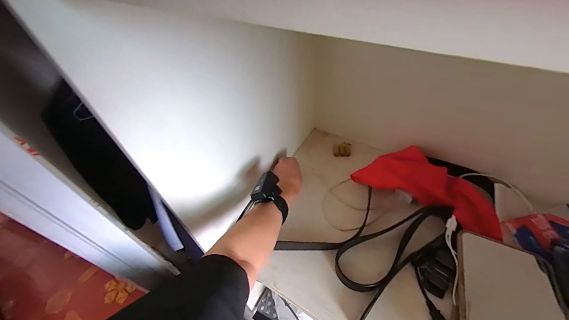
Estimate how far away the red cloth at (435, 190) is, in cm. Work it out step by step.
Opposite edges: (351, 173), (502, 238)
Physical size ≈ 39.2 cm
Size in pixels = √((502 − 351)² + (238 − 173)²) = 164 px
Focal length ≈ 240 px
Depth = focal length × physical size ÷ size in pixels = 240 × 39.2 ÷ 164 = 57.4 cm
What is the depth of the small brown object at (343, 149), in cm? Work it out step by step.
Opposite edges: (332, 149), (351, 149)
Physical size ≈ 5.5 cm
Size in pixels = 351 − 332 = 19 px
Depth = focal length × physical size ÷ size in pixels = 240 × 5.5 ÷ 19 = 69.5 cm
